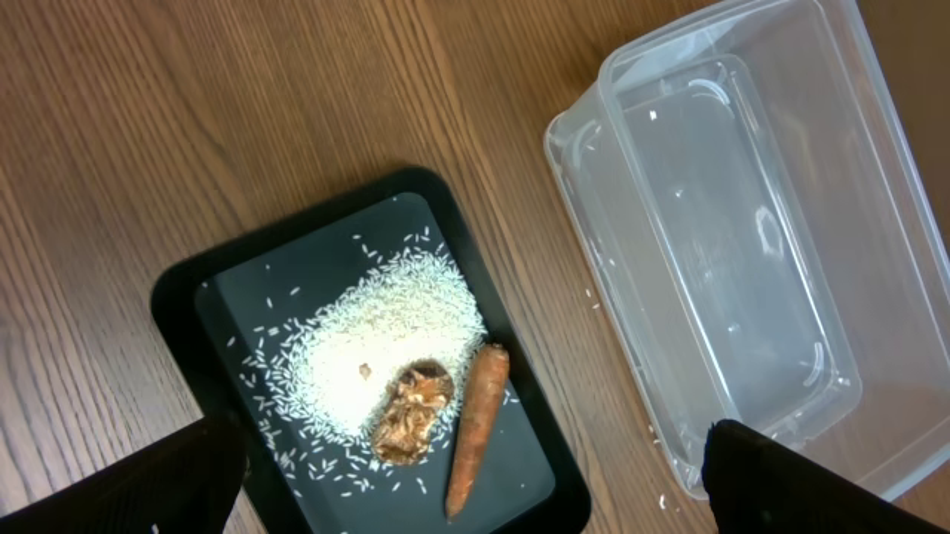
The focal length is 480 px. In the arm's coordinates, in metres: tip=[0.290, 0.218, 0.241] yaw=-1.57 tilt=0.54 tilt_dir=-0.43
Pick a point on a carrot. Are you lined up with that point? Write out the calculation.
Carrot: at (490, 365)
Where the gripper would land: (390, 327)
Offset right in the image ≈ 0.066 m
Offset up in the image ≈ -0.024 m
Image right, in the arm's axes = (cos(yaw), sin(yaw)) = (cos(-1.57), sin(-1.57)) = (0.001, -1.000)
Image up, in the arm's axes = (-sin(yaw), cos(yaw)) = (1.000, 0.001)
Move = offset right · image right + offset up · image up = 0.066 · (0.001, -1.000) + (-0.024) · (1.000, 0.001) = (-0.024, -0.066) m
Goal = tip + move = (0.290, 0.218) + (-0.024, -0.066) = (0.266, 0.152) m
Length of the move = √((-0.024)² + (-0.066)²) = 0.070 m
Lined up (within 0.02 m)? 0.070 ≥ 0.02, so no
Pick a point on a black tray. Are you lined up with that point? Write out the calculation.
Black tray: at (213, 291)
Where the gripper would land: (390, 327)
Offset right in the image ≈ -0.113 m
Offset up in the image ≈ 0.024 m
Image right, in the arm's axes = (cos(yaw), sin(yaw)) = (cos(-1.57), sin(-1.57)) = (0.001, -1.000)
Image up, in the arm's axes = (-sin(yaw), cos(yaw)) = (1.000, 0.001)
Move = offset right · image right + offset up · image up = -0.113 · (0.001, -1.000) + 0.024 · (1.000, 0.001) = (0.024, 0.113) m
Goal = tip + move = (0.290, 0.218) + (0.024, 0.113) = (0.314, 0.331) m
Length of the move = √(0.024² + 0.113²) = 0.116 m
Lined up (within 0.02 m)? 0.116 ≥ 0.02, so no
